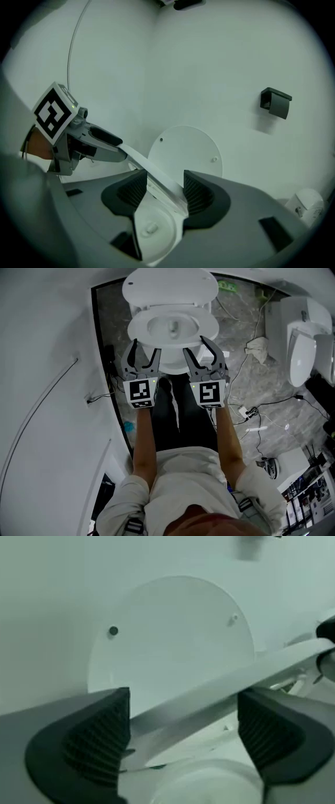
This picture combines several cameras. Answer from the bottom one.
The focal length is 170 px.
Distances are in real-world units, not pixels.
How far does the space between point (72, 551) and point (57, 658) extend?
37.5 cm

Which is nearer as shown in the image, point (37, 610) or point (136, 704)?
point (136, 704)

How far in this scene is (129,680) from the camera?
0.343m

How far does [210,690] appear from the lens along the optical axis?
3.85 inches

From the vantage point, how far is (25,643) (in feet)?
1.742

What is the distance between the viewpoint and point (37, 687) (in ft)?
2.132

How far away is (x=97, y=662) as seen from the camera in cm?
30.6

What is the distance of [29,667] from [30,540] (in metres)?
0.444

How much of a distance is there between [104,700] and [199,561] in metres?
0.592

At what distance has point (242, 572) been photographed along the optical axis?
0.577m

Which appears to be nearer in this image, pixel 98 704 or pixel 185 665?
pixel 98 704

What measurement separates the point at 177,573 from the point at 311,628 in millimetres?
1041

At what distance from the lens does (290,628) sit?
86.2cm

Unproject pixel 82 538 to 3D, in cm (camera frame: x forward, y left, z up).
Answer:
(38.3, 26.4, 35.7)

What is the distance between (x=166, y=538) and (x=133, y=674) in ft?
1.409

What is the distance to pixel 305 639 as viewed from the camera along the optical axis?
0.979 m

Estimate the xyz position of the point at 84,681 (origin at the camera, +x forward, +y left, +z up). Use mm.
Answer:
(687, 322, -60)

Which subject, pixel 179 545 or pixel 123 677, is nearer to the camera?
pixel 123 677

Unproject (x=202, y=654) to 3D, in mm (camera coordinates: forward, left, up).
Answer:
(368, -74, 31)

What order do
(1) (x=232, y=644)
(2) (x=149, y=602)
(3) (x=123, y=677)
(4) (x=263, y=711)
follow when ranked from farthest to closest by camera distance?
(1) (x=232, y=644), (3) (x=123, y=677), (2) (x=149, y=602), (4) (x=263, y=711)

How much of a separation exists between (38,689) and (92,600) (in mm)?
437

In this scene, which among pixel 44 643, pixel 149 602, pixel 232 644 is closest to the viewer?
pixel 149 602

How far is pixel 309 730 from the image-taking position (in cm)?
5.0
